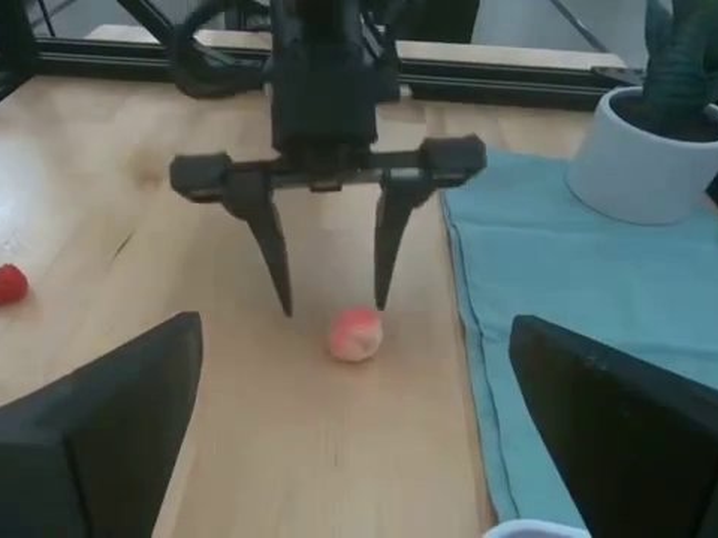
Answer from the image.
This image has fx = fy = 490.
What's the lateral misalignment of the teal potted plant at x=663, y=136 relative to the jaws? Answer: About 260 millimetres right, I think.
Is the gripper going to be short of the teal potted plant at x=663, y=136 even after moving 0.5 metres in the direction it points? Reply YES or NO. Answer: NO
